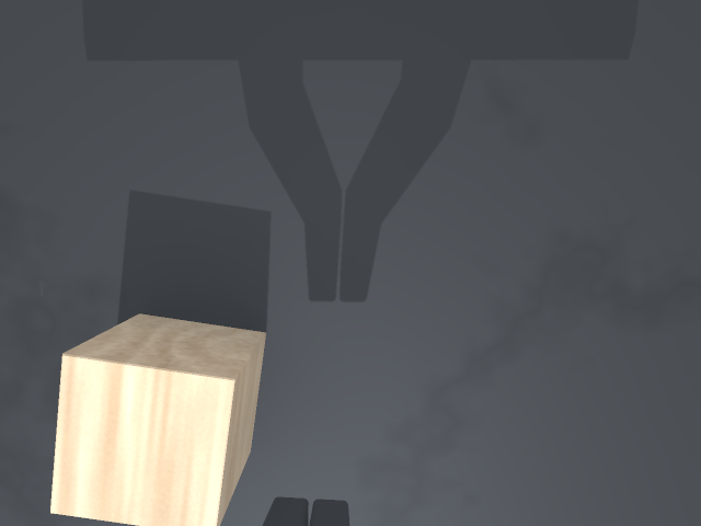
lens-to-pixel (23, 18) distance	14 cm
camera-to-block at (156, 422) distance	11 cm
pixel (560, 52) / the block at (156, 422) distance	15 cm
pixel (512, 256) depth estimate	14 cm
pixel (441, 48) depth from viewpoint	14 cm
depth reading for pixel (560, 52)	14 cm
